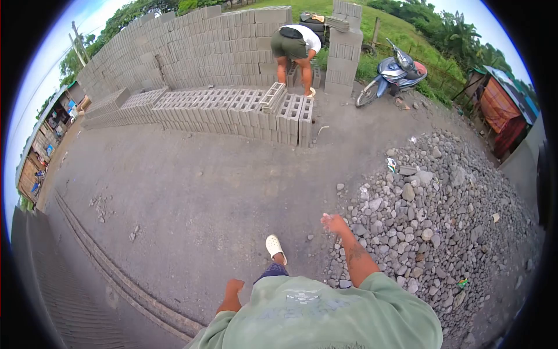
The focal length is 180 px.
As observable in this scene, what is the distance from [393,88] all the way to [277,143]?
1787 millimetres

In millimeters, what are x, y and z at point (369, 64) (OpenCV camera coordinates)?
(1793, -2336, 2556)

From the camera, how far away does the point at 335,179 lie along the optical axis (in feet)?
5.315

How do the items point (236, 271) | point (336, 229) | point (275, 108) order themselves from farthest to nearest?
1. point (275, 108)
2. point (236, 271)
3. point (336, 229)

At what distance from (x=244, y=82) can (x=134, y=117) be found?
6.729 ft

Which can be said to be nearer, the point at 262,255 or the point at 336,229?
the point at 336,229

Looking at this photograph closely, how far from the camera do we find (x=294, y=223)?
1.449m

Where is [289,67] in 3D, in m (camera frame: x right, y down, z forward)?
(0.182, -1.823, 2.338)

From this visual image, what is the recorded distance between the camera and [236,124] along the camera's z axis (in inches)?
70.27

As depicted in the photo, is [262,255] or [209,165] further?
[209,165]

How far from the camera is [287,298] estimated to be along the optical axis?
29.3 centimetres

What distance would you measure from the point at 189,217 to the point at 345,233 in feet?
4.774

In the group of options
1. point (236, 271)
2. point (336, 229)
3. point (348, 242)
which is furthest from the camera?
point (236, 271)

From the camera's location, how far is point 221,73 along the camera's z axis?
2373 mm

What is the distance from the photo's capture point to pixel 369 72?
94.04 inches

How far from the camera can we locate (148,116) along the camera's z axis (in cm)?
211.2

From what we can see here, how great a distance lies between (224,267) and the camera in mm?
1290

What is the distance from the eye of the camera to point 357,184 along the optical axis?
1.582 meters

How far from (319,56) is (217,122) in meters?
2.669

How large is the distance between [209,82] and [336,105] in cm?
211.9

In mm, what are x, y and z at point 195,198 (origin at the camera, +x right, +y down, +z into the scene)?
(-818, 133, 1635)

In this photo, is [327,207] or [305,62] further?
[305,62]

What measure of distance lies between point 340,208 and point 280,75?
1.709 metres
